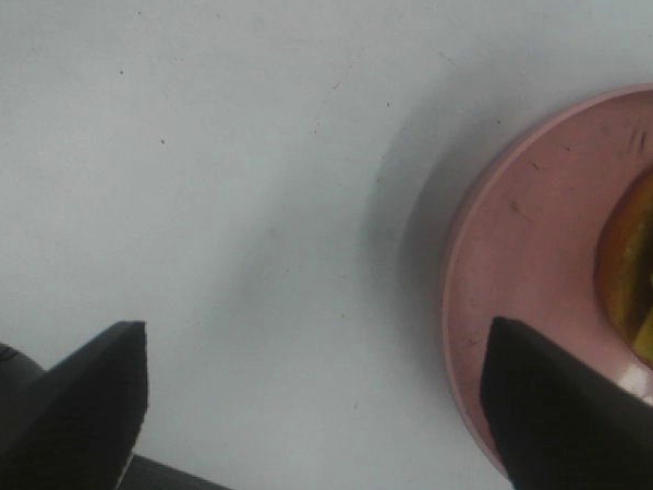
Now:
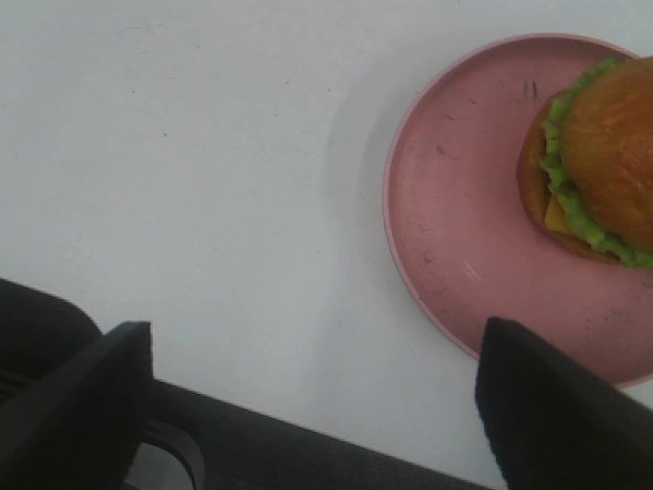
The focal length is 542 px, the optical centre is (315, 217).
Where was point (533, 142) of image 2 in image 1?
[641, 233]
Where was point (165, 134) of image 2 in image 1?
[163, 140]
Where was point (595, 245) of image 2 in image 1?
out of view
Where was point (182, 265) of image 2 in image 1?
[173, 320]
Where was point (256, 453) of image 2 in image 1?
out of view
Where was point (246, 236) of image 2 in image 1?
[259, 289]
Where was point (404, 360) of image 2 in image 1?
[426, 452]
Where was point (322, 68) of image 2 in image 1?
[383, 70]
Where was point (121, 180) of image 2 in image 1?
[99, 199]
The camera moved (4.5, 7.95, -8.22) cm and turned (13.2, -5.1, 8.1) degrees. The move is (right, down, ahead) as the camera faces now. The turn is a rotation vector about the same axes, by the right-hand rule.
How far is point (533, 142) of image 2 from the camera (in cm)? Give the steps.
Match in image 1: (641, 233)
Lens distortion: small
With the camera's turn undone = (641, 233) rotated by (-13.2, 5.1, -8.1) degrees = (728, 311)
Disparity in x = 728 - 533 = 195 px
Pixels from centre = 728 - 315 = 413 px
Depth = (focal length * move right - pixels from centre * move ahead) / disparity = (542 * 4.5 - 413 * (-8.22)) / 195 = (2439 - (-3394.86)) / 195 = 5833.86 / 195 = 29.9 cm
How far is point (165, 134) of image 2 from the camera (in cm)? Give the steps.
Match in image 1: (163, 140)
Lens distortion: small
With the camera's turn undone = (163, 140) rotated by (-13.2, 5.1, -8.1) degrees = (214, 284)
Disparity in y = 284 - 134 = 150 px
Pixels from centre = 284 - 217 = 67 px
Depth = (focal length * move down - pixels from centre * move ahead) / disparity = (542 * 7.95 - 67 * (-8.22)) / 150 = (4308.9 - (-550.74)) / 150 = 4859.64 / 150 = 32.4 cm
